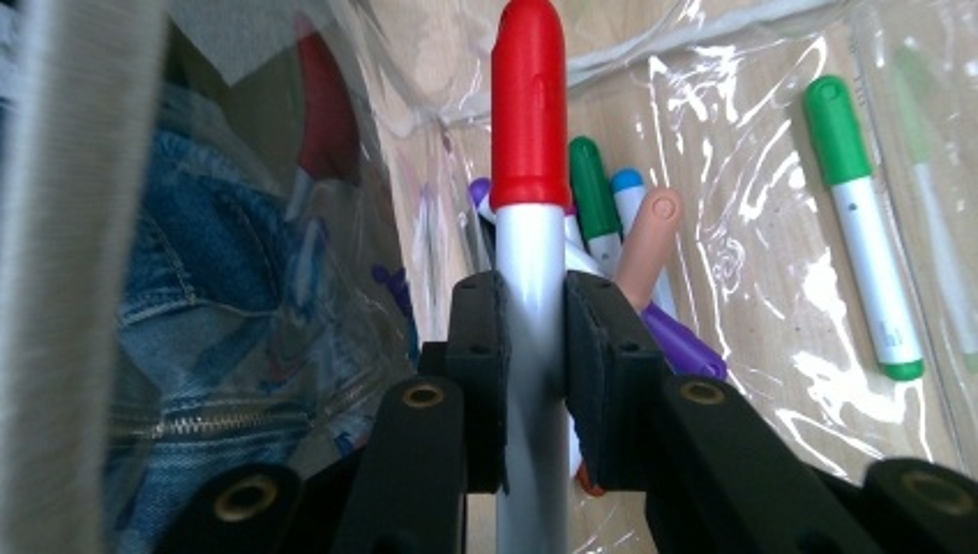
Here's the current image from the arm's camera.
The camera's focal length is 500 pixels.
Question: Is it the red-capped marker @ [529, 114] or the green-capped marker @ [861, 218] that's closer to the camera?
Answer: red-capped marker

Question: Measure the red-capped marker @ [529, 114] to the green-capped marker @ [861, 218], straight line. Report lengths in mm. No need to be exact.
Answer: 174

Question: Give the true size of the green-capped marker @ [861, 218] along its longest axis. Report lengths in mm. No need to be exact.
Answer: 133

